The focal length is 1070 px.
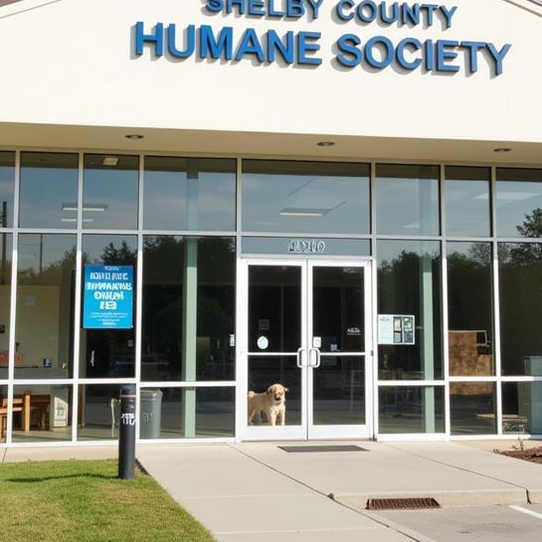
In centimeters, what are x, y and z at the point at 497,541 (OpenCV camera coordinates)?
(203, 241, 970)

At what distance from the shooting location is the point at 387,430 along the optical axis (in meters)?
17.0

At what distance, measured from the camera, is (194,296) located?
1635 centimetres

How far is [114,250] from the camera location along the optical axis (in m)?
16.2

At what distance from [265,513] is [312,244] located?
6837mm

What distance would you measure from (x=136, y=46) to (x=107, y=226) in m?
2.92

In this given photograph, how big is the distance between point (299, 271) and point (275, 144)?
210cm

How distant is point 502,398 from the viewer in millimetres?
17297

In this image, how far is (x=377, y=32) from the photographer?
15415mm

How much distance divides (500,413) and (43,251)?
7.62 meters

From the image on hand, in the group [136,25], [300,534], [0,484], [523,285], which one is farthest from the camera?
[523,285]

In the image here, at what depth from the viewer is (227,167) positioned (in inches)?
656

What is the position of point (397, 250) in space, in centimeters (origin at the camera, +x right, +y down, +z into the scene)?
(202, -34, 1712)

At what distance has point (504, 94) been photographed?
15.7m

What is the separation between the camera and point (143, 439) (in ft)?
53.3

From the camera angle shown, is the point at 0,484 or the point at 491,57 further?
the point at 491,57

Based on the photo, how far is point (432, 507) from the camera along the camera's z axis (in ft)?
37.9

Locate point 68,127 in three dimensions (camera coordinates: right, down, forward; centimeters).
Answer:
(-278, -196, 1467)

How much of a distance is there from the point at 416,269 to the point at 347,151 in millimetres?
2253

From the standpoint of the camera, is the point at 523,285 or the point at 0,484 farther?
the point at 523,285

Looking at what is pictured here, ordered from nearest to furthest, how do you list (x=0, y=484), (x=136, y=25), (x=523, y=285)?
1. (x=0, y=484)
2. (x=136, y=25)
3. (x=523, y=285)

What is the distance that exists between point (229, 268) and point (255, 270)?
0.40 meters
